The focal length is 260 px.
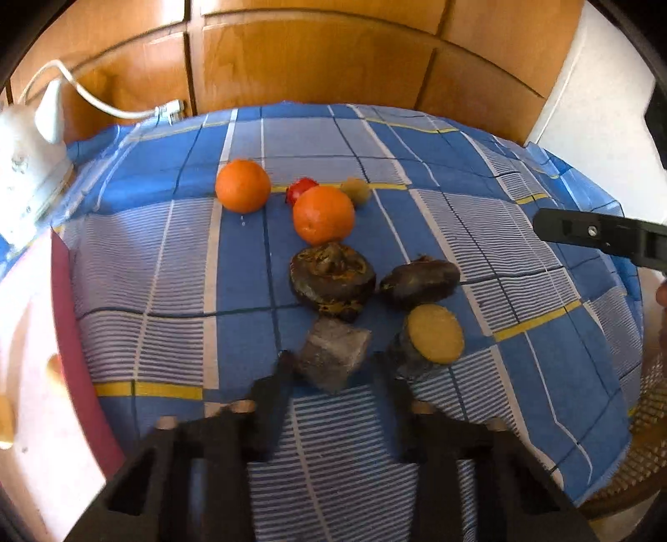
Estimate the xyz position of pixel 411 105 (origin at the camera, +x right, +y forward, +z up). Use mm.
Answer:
(146, 362, 339)

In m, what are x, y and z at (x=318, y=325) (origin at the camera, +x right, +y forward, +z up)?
(-0.005, 0.110, -0.015)

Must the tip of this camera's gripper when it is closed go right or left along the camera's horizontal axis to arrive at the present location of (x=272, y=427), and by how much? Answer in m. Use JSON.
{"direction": "left", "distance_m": 0.018}

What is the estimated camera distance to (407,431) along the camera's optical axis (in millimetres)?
69

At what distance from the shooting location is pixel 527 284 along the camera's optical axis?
182 mm

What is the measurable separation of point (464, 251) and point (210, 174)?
0.749 ft

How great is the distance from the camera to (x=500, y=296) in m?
0.169

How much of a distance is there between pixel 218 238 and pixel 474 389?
191mm

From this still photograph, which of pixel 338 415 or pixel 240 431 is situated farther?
pixel 338 415

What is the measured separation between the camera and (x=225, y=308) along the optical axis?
0.446 feet

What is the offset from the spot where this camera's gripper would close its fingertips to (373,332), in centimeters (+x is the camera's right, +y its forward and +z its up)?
(2.4, 1.1, 1.2)

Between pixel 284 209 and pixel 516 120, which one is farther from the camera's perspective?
pixel 516 120

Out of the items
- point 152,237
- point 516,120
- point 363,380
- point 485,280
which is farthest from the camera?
point 516,120

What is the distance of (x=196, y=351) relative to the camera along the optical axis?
0.390 ft

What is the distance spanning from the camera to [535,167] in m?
0.373

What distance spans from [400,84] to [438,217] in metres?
0.313

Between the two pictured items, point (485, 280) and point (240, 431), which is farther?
point (485, 280)

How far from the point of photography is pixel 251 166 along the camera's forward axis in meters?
0.157

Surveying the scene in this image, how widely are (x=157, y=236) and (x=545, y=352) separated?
1.019 ft

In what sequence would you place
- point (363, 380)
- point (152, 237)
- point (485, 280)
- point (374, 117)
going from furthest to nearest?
point (374, 117) → point (485, 280) → point (152, 237) → point (363, 380)

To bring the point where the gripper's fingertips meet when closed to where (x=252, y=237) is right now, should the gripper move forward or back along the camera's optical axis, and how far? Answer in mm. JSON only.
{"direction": "forward", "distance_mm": 35}

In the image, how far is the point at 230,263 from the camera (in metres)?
0.152

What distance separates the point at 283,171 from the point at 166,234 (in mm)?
112

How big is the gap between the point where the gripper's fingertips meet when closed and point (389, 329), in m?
0.038

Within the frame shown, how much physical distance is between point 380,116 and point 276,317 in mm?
338

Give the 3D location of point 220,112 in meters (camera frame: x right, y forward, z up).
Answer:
(-0.155, 0.270, 0.249)

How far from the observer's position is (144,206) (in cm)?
16.4
